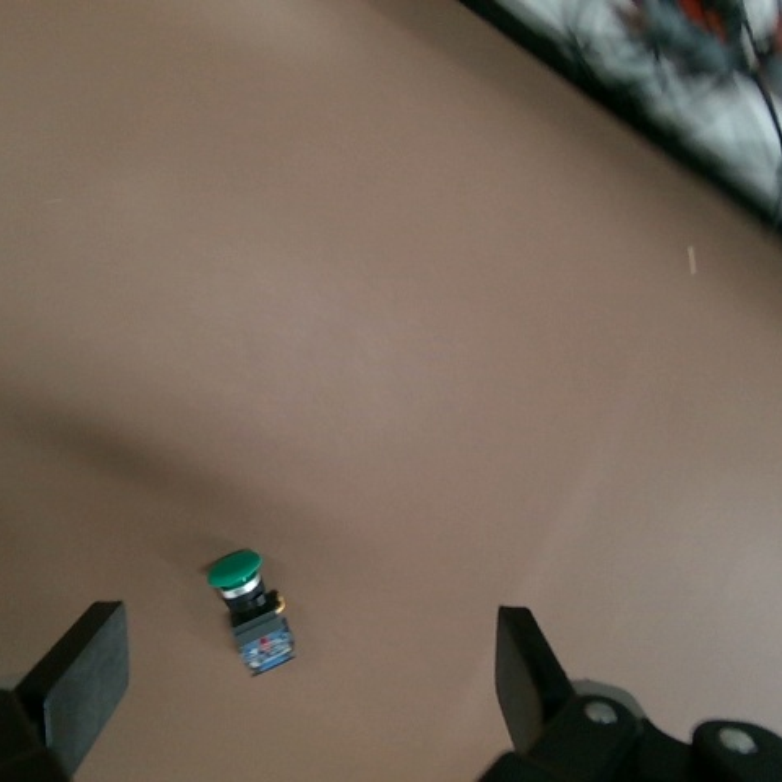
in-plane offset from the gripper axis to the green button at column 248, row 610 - Left by 63 millimetres, then down by 120 millimetres.
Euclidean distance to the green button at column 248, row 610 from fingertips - 291 millimetres.
